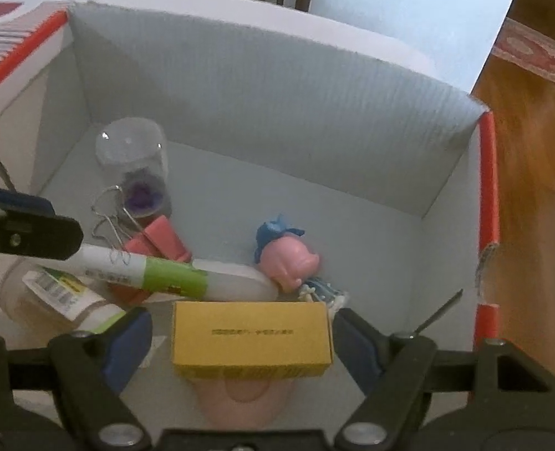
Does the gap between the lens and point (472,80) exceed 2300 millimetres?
No

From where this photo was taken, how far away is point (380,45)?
About 416 millimetres.

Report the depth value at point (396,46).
The depth is 420 millimetres.

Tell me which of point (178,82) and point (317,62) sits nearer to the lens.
Pretty sure it's point (317,62).

